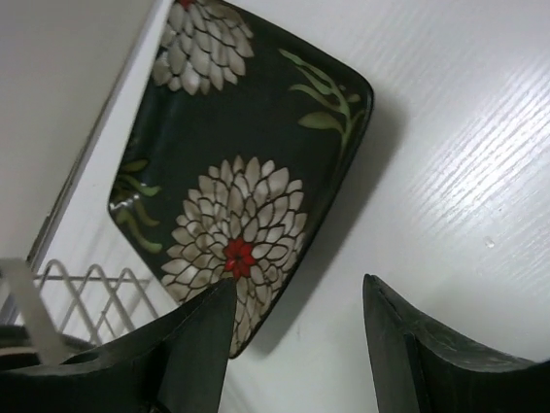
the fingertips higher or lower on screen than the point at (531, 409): higher
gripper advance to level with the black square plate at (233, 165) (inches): 5.0
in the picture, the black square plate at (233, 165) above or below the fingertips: above
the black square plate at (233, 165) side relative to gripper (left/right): left
